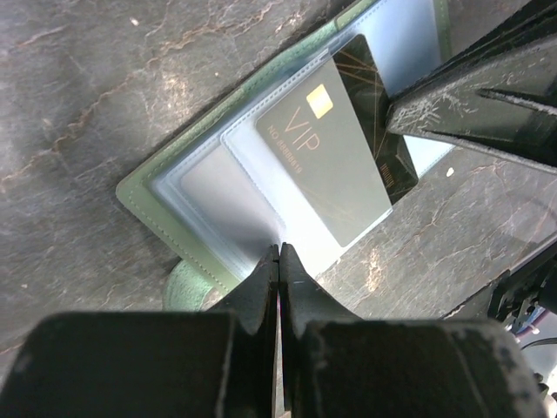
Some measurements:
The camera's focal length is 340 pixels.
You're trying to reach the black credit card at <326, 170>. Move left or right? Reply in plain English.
Aligning the TCP with the black credit card at <326, 170> requires a shift to the right.
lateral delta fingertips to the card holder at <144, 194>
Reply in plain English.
In the left-right direction, the card holder at <144, 194> is displaced from the claw by 0.047 m left.
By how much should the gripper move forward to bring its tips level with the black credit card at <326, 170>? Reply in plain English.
Looking down the gripper's axis, the fingertips are behind the black credit card at <326, 170> by 0.029 m.
